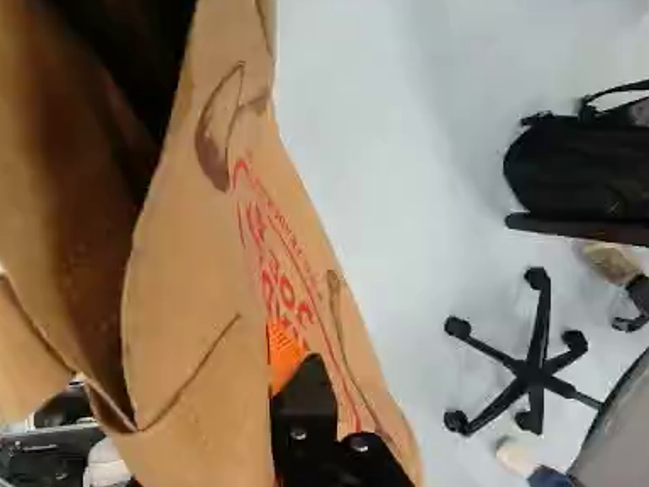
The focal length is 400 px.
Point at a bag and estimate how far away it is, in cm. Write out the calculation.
Pixel: (570, 170)
Endpoints: (590, 217), (603, 125)
Size in the image = √((603 − 590)² + (217 − 125)²) = 93 px
Actual size ≈ 28.2 cm
Distance from the camera = focal length × actual size ÷ size in the image = 400 × 28.2 ÷ 93 = 121.3 cm
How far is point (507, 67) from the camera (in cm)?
130.0
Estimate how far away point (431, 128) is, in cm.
125.6
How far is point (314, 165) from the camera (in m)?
1.162
